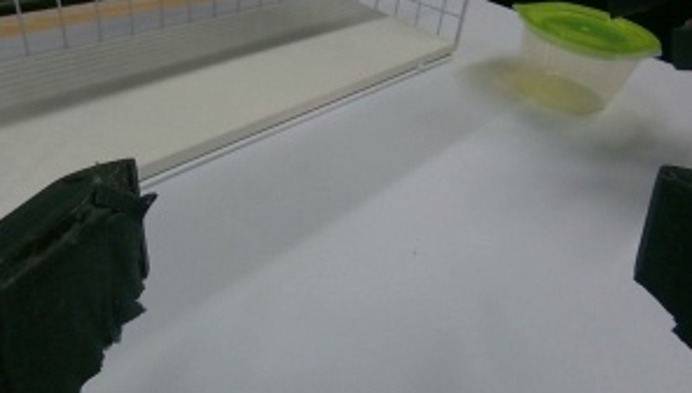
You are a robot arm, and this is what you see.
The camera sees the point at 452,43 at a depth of 454 millimetres.
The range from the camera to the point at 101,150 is 267 millimetres.
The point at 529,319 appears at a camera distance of 234 millimetres.
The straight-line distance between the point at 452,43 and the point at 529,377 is 325 millimetres.
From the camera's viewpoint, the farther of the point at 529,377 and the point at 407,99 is the point at 407,99.
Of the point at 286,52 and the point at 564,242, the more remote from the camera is the point at 286,52.
